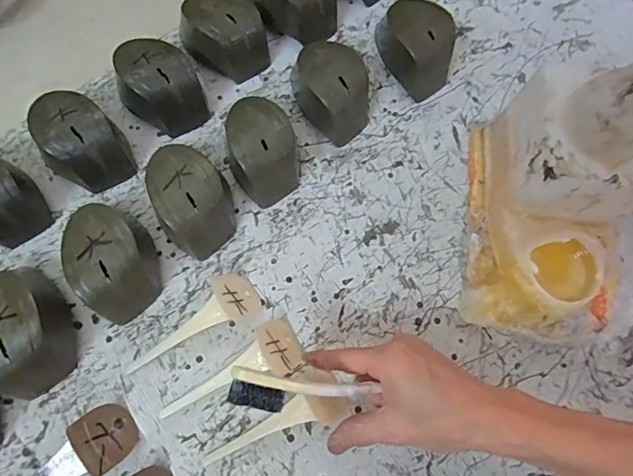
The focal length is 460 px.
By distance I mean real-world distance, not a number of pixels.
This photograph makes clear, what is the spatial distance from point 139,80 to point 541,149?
0.371 meters

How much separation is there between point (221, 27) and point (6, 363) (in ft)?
1.205

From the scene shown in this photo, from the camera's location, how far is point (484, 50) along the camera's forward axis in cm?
55.6

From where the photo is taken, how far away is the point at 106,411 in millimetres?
402

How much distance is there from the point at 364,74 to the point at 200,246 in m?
0.237

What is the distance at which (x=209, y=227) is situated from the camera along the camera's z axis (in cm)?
43.1

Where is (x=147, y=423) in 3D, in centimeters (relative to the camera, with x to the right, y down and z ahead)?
(-15.2, 16.6, 41.5)

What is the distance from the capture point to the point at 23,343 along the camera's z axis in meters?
0.367

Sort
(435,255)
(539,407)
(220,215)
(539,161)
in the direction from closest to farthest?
(539,407) → (539,161) → (220,215) → (435,255)

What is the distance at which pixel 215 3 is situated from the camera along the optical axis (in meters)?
0.475

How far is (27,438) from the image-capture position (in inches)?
15.89

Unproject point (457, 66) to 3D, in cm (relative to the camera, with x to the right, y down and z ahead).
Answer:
(16.4, -20.1, 54.6)

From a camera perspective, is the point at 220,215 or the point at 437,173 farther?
the point at 437,173

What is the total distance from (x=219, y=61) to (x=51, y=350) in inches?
12.98

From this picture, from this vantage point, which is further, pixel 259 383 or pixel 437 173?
pixel 437 173

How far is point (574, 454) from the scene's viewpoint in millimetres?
319

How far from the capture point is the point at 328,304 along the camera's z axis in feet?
1.497

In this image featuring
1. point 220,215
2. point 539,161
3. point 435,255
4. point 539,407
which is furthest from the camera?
point 435,255

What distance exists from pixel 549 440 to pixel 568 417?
0.028 m

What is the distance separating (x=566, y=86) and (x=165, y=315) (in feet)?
1.344

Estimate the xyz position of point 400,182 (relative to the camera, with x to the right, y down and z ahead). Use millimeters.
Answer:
(88, -60, 499)

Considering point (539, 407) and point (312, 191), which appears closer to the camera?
point (539, 407)

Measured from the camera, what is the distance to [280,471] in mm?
412
